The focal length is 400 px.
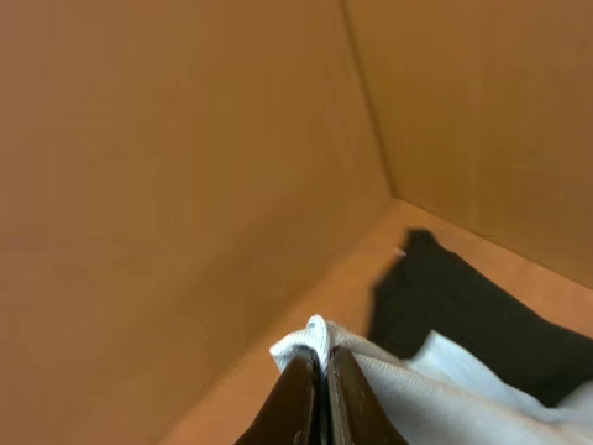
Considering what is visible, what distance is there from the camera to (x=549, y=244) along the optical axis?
0.522 m

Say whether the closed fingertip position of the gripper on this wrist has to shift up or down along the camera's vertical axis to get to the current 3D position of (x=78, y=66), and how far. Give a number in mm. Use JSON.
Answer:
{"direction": "up", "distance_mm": 165}

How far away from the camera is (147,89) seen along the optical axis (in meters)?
0.387

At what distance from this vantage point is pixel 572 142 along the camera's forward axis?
40.1cm

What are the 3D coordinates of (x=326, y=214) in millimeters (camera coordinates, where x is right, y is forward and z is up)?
(49, 633, 13)

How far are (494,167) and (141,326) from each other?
0.486 metres

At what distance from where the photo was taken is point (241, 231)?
1.755ft

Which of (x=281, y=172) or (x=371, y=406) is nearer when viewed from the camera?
(x=371, y=406)

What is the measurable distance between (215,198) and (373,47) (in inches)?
11.26

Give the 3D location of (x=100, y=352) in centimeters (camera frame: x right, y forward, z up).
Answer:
(-22.3, 47.2, -14.9)

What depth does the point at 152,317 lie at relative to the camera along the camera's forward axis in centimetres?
49.9

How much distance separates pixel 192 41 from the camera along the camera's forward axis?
1.295 ft

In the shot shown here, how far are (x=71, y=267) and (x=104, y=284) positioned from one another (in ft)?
0.138

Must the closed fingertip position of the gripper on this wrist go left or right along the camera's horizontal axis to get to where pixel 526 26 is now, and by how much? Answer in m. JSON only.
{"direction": "right", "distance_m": 0.211}

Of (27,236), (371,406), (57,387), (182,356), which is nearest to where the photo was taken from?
(371,406)

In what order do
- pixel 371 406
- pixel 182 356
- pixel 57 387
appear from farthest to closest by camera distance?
pixel 182 356 > pixel 57 387 > pixel 371 406

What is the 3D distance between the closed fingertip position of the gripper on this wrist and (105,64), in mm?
356

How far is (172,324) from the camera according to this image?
52.3cm

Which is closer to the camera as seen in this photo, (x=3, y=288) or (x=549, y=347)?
(x=3, y=288)

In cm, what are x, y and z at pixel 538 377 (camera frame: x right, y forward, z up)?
(29.7, 47.2, -19.1)

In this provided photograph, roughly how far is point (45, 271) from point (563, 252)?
0.608 meters

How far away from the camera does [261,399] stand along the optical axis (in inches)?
23.17

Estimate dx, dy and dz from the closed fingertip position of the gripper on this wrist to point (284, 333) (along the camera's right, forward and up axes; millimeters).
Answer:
(-23, 551, -142)

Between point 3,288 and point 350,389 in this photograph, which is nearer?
point 350,389

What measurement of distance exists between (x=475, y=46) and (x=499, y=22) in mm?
38

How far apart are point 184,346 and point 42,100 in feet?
1.144

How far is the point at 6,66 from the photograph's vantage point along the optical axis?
31.5 centimetres
